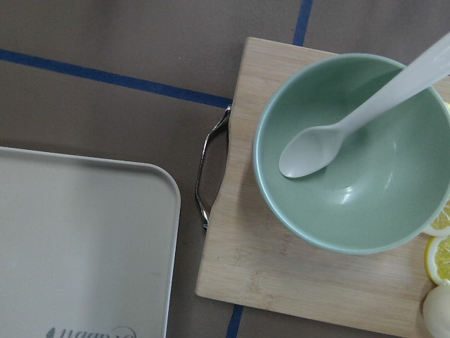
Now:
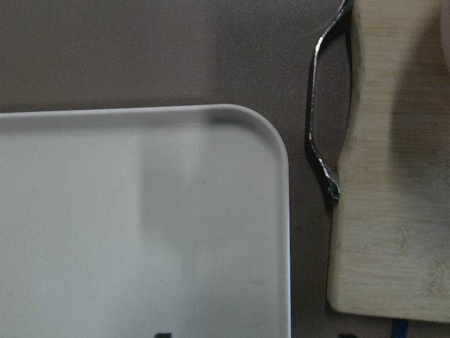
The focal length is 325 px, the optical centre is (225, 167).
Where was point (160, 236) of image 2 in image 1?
[97, 238]
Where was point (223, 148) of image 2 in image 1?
[145, 188]
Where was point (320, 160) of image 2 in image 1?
[200, 204]
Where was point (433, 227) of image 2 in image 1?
[256, 251]
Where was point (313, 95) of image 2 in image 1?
[202, 165]
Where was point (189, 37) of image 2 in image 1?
[134, 117]
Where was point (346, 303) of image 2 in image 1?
[203, 290]
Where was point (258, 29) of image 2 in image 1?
[176, 120]
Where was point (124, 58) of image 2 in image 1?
[91, 122]
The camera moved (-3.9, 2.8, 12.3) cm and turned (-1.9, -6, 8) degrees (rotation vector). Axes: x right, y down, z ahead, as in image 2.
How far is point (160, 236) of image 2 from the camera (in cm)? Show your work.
In image 1: (97, 238)
Lens distortion: small
Without the rotation = (97, 238) rotated by (1.9, 6, -8) degrees = (145, 239)
Parallax in x = 145 - 160 = -15 px
Pixels from centre = 145 - 225 = -80 px
Depth = (focal length · move right - pixels from centre · move ahead) / parallax = (325 · (-3.9) - (-80) · 12.3) / (-15) = (-1267.5 - (-984)) / (-15) = -283.5 / (-15) = 18.9 cm
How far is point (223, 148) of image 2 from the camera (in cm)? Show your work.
In image 1: (145, 188)
Lens distortion: small
Without the rotation = (145, 188) rotated by (1.9, 6, -8) degrees = (183, 185)
Parallax in x = 183 - 223 = -40 px
Pixels from centre = 183 - 225 = -42 px
Depth = (focal length · move right - pixels from centre · move ahead) / parallax = (325 · (-3.9) - (-42) · 12.3) / (-40) = (-1267.5 - (-516.6)) / (-40) = -750.9 / (-40) = 18.8 cm
